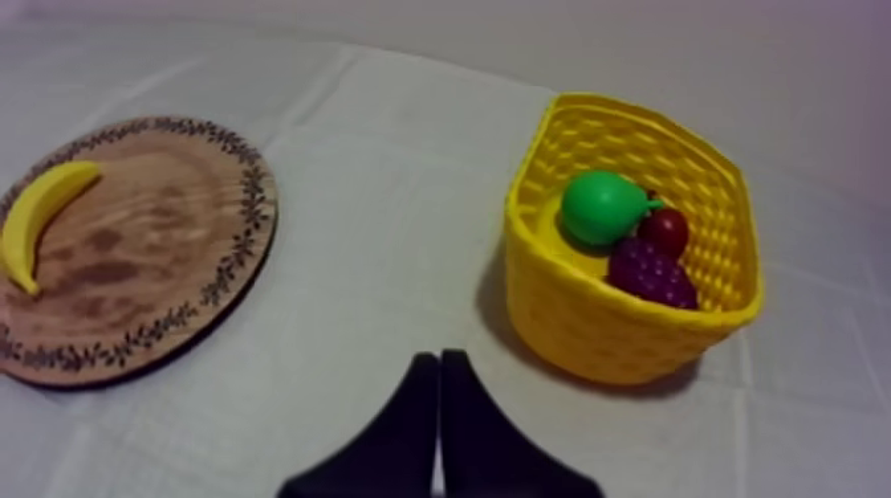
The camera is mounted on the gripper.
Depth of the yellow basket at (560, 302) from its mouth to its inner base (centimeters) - 10.5 cm
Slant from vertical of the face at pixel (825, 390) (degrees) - 90°
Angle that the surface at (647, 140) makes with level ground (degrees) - 85°
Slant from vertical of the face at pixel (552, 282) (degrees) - 9°
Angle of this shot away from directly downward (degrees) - 43°
